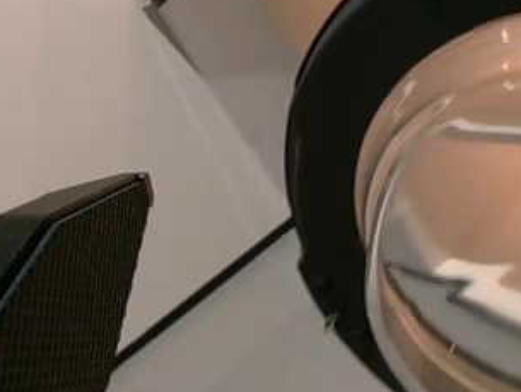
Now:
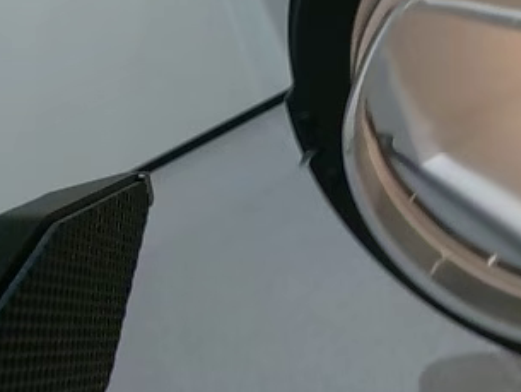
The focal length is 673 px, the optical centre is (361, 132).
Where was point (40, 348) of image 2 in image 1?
on the gripper
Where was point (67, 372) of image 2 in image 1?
on the gripper
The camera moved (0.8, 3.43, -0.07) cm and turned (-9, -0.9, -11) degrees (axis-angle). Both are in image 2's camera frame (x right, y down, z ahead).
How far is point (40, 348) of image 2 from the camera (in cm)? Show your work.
In image 1: it moves with the camera, so can't triangulate
Depth: about 7.5 cm
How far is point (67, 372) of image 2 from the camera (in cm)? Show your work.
In image 1: it moves with the camera, so can't triangulate
Depth: about 8.0 cm
